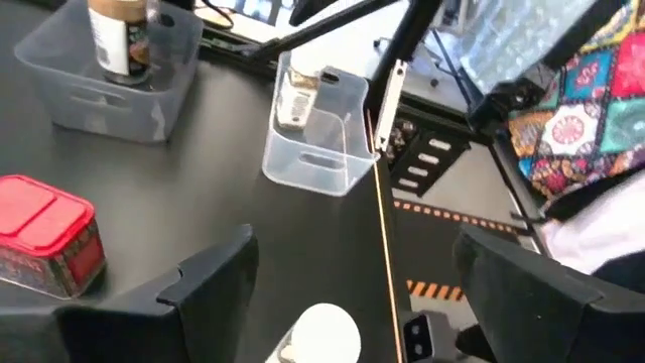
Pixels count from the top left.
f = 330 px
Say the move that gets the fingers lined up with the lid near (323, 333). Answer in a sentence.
Adjust 12 millimetres to the left and 106 millimetres down.

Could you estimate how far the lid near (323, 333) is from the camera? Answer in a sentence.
That's 209 millimetres.

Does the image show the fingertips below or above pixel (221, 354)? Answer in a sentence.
The fingertips appear above pixel (221, 354) in the image.

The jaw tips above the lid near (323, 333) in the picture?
Yes.

